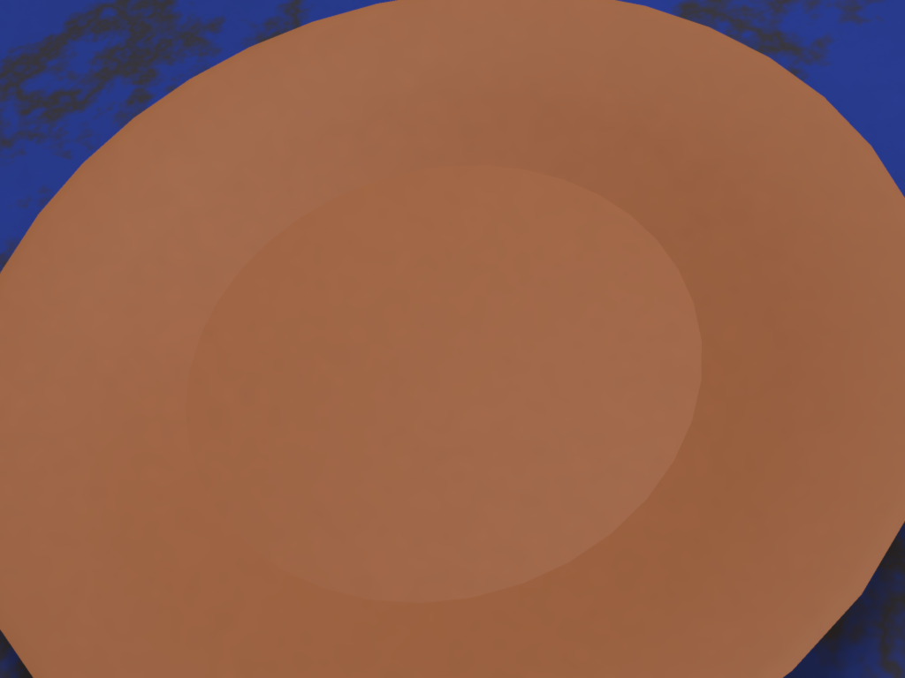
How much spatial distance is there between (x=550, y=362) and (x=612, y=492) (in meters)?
0.030

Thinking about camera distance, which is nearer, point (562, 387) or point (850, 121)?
point (562, 387)

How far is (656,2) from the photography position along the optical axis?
279 mm

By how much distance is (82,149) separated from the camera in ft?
0.927

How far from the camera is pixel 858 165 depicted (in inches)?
8.35

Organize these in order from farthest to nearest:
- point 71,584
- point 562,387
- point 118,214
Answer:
1. point 118,214
2. point 562,387
3. point 71,584

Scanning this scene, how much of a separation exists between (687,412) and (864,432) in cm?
3.3

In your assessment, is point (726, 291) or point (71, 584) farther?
point (726, 291)

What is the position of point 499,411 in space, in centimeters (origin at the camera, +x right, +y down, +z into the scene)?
(0.9, 1.4, 21.3)

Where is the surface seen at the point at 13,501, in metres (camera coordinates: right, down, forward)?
(-0.079, 0.029, 0.203)

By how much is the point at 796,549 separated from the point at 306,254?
121mm

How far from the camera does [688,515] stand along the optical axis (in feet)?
0.625

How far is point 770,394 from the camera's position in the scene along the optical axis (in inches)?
7.84

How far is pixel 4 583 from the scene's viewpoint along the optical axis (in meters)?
0.190

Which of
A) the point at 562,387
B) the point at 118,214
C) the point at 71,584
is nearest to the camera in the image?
the point at 71,584

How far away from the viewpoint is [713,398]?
0.206 m

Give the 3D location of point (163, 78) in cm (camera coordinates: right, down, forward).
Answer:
(-7.5, -6.8, 29.4)

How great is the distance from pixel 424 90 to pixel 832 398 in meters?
0.117

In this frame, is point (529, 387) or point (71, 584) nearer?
point (71, 584)

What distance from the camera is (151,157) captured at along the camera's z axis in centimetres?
25.0

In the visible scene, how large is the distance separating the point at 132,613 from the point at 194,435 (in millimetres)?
42

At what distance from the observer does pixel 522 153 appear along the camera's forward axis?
24.9 centimetres
